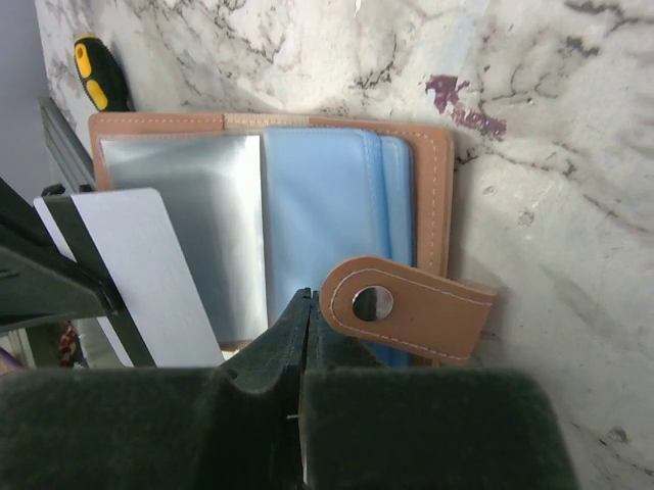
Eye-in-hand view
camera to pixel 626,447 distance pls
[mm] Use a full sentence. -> The camera sees pixel 626,447 at a depth of 90 millimetres.
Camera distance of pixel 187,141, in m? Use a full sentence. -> Pixel 187,141 is at a depth of 0.146 metres.
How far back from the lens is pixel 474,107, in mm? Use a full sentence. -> The range from the camera to pixel 474,107 is 97 millimetres.
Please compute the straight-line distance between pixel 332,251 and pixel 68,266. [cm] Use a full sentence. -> Pixel 332,251 and pixel 68,266 are 10.4 centimetres apart.
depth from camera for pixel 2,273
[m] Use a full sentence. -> Pixel 2,273 sits 0.153 metres from the camera.
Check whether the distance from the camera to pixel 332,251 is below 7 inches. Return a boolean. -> True
